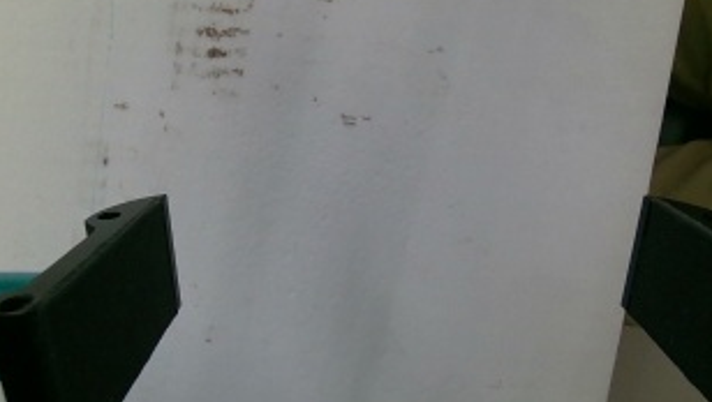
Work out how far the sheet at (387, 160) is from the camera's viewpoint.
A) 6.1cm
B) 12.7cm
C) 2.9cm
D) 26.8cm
D) 26.8cm
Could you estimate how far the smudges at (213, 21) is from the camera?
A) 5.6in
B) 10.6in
B) 10.6in
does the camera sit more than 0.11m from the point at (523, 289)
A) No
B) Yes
B) Yes
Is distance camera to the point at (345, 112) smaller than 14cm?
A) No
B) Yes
A) No
